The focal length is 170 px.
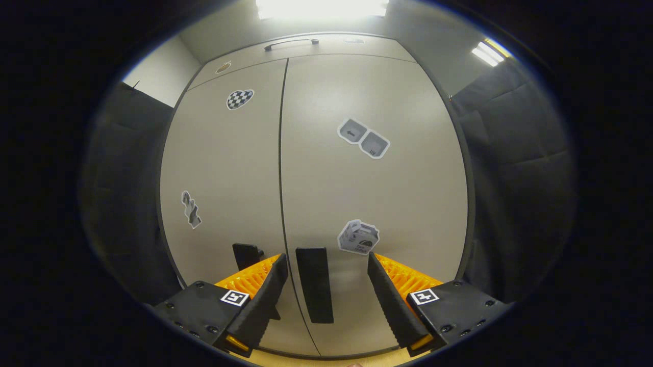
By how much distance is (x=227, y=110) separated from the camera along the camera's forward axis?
0.19 metres

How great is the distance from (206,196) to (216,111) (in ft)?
0.51

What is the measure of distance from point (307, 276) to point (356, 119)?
20.7cm

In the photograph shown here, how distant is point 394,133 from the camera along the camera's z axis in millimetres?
179

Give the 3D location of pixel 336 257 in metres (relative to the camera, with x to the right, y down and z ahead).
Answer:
(0.010, 0.089, 0.169)

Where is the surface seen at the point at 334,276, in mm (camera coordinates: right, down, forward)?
(7, 119, 167)

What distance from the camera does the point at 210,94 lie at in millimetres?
199

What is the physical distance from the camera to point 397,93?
0.604 feet

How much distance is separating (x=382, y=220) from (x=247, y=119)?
0.23 m

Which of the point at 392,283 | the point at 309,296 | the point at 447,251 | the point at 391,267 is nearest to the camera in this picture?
the point at 392,283

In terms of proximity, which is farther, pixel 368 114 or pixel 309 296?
pixel 368 114

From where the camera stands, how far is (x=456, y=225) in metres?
0.16

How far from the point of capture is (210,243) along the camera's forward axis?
0.17 m

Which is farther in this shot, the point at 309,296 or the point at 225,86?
the point at 225,86

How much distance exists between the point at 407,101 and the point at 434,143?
0.08 m

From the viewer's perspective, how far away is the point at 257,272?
106 mm

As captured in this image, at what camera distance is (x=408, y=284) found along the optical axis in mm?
84

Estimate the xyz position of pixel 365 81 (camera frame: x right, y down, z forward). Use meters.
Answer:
(0.054, -0.174, 0.188)

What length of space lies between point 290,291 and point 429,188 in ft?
0.74

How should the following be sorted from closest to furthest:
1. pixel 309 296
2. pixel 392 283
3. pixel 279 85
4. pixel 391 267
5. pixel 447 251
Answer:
pixel 392 283 → pixel 391 267 → pixel 309 296 → pixel 447 251 → pixel 279 85

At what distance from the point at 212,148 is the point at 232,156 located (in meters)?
0.04

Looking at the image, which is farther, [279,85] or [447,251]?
[279,85]

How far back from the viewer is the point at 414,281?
8.5cm
